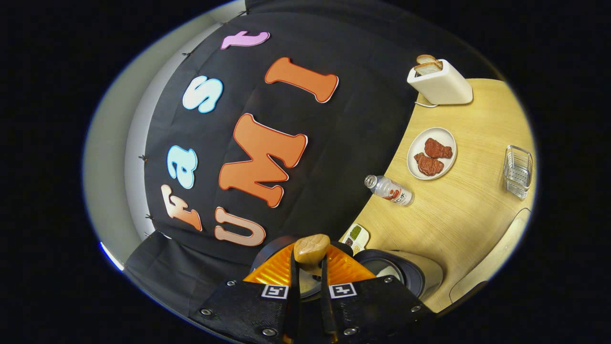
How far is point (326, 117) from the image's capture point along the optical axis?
0.550 metres

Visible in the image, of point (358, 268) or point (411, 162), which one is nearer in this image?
point (358, 268)

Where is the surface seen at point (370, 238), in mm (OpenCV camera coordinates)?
(245, 278, 518)

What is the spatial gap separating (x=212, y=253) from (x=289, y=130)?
1.028 meters

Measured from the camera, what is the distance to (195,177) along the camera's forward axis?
60.0 cm

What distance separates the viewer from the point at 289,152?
23.12 inches

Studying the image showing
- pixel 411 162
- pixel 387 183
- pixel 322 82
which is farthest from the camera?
pixel 322 82

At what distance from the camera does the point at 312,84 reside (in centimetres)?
49.8

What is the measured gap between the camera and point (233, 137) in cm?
55.1

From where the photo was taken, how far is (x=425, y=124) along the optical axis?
1.440 ft

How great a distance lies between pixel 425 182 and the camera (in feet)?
1.242

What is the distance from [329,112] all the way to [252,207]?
58.2 cm

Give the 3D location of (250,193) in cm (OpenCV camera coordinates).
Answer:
(-25.8, 8.9, 64.2)

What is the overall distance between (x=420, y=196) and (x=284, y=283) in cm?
47.6

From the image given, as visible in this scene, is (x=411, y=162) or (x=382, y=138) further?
(x=382, y=138)

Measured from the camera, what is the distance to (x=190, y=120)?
0.503 meters

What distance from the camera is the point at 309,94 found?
0.513 meters

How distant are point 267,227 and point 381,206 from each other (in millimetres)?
556

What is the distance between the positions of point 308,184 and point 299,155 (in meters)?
0.143

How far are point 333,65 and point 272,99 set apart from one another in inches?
12.00

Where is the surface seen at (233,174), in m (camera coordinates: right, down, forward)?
(-0.322, -0.008, 0.602)

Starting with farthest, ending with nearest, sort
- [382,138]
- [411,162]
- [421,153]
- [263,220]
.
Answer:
[263,220], [382,138], [411,162], [421,153]
